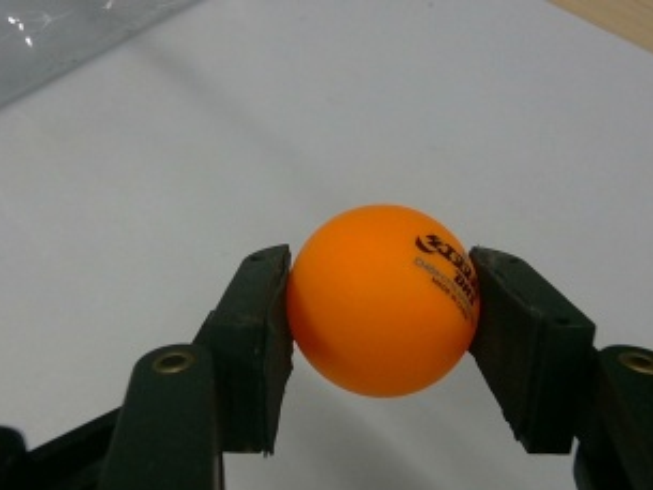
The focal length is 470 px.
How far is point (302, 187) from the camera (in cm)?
20.4
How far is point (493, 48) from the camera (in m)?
0.248
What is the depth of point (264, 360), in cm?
7.2
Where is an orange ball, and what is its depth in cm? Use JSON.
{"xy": [382, 287], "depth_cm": 7.7}
